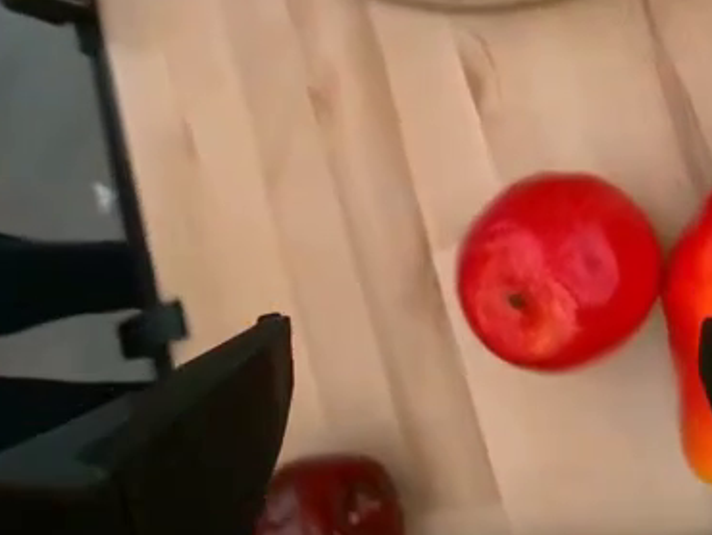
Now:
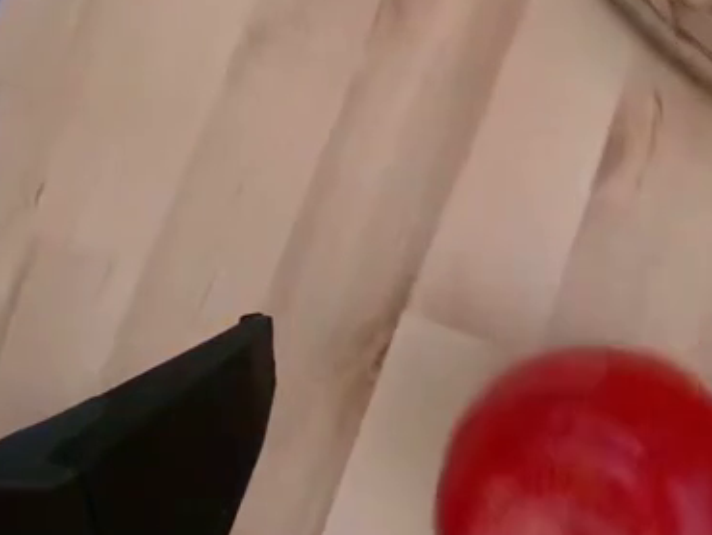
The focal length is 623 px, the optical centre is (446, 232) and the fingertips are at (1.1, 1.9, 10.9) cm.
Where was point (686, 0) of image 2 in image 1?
out of view
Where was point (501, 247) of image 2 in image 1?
[454, 181]
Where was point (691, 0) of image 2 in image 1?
out of view
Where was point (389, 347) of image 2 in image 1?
[437, 275]
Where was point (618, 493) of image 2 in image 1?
[528, 248]
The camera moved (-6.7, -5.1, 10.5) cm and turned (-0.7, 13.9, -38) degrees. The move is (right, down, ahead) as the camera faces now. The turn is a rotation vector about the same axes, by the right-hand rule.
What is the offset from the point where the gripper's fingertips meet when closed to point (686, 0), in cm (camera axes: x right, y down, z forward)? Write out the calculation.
In image 1: out of view, so can't triangulate
Estimated depth ≈ 20.1 cm
Right of the camera = (x − centre x) × depth ÷ focal length = (686 − 446) × 20.1 ÷ 623 = 7.7 cm
Down from the camera = (y − centre y) × depth ÷ focal length = (0 − 232) × 20.1 ÷ 623 = -7.5 cm
Offset = (right, down, depth) − fingertips = (7.7, -7.5, 20.1) − (1.1, 1.9, 10.9) = (6.6, -9.4, 9.2) cm
Between the fingers? no
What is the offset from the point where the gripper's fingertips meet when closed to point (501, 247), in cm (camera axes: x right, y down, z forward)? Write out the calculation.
In image 1: (454, 181)
Lens distortion: small
With the camera's turn undone = (454, 181) rotated by (0.7, -13.9, 38) degrees = (345, 140)
Shift in x = 345 − 501 = -156 px
Pixels from centre = 345 − 446 = -101 px
Depth = (focal length × move right − pixels from centre × move ahead) ÷ shift = (623 × (-6.7) − (-101) × 10.5) ÷ (-156) = (-4174.1 − (-1060.5)) ÷ (-156) = -3113.6 ÷ (-156) = 20.0 cm
Right of the camera = (x − centre x) × depth ÷ focal length = (501 − 446) × 20.0 ÷ 623 = 1.8 cm
Down from the camera = (y − centre y) × depth ÷ focal length = (247 − 232) × 20.0 ÷ 623 = 0.5 cm
Offset = (right, down, depth) − fingertips = (1.8, 0.5, 20.0) − (1.1, 1.9, 10.9) = (0.7, -1.4, 9.1) cm
Between the fingers? no
